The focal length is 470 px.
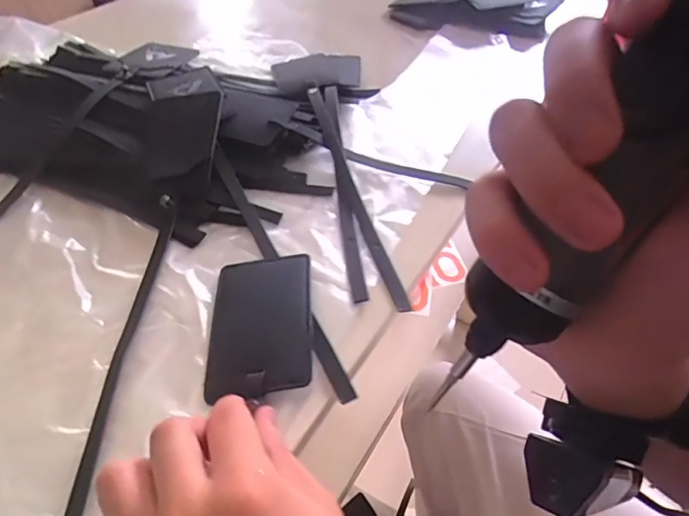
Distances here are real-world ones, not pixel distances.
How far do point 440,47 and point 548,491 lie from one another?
491mm

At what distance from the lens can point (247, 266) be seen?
31.9 cm

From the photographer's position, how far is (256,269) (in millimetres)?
316

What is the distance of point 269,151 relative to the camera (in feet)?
1.254

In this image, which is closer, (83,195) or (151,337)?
(151,337)

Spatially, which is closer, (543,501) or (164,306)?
(543,501)

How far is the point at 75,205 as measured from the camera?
14.24 inches

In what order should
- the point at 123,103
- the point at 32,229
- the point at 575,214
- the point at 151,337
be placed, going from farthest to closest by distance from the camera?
1. the point at 123,103
2. the point at 32,229
3. the point at 151,337
4. the point at 575,214

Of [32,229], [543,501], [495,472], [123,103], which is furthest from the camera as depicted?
[495,472]

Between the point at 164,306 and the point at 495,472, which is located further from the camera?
the point at 495,472

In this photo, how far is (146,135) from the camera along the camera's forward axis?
38.1 cm

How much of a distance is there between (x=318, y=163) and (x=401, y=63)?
0.703 ft

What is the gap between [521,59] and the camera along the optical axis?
587mm

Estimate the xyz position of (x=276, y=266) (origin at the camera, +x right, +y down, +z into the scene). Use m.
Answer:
(-0.045, 0.006, 0.314)

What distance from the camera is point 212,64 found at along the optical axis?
19.55 inches

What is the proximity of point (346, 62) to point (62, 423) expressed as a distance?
42.5 cm

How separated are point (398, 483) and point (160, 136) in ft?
1.932

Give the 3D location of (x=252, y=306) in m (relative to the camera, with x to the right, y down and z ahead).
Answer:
(-0.058, 0.030, 0.295)

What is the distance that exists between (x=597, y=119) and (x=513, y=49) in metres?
0.515

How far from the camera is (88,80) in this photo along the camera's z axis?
42.7 cm

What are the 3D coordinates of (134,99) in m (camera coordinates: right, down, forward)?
(-0.186, -0.141, 0.415)

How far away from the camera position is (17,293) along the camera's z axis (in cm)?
30.7

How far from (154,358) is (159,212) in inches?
4.74
